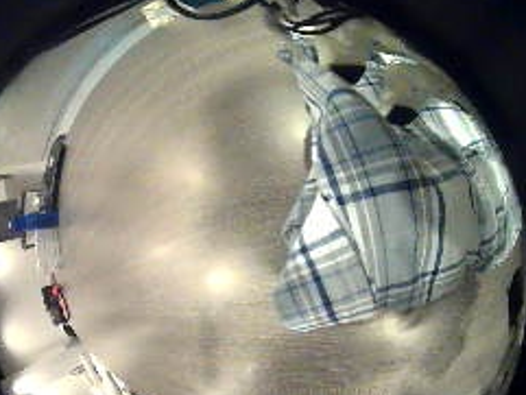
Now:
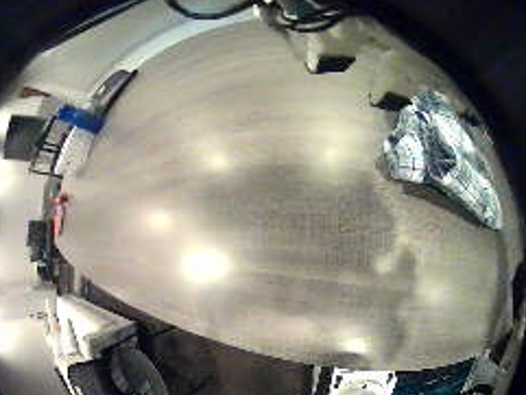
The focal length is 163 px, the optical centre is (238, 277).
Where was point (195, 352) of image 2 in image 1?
hidden
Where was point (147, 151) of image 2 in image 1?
[90, 273]
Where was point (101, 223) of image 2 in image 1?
[93, 329]
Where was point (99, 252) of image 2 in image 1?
[102, 351]
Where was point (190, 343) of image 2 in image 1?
hidden
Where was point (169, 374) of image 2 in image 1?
out of view
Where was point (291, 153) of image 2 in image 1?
[184, 300]
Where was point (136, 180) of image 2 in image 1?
[96, 302]
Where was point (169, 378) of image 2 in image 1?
out of view
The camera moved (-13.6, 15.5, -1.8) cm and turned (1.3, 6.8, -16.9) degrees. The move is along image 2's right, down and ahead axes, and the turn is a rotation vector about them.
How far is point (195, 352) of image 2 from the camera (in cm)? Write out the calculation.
Match in image 1: hidden, so can't triangulate
Depth by eye ≈ 116.1 cm
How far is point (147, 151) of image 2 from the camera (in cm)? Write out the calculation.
Match in image 1: (90, 273)
Lens distortion: too large to triangulate
Depth by eye ≈ 24.5 cm
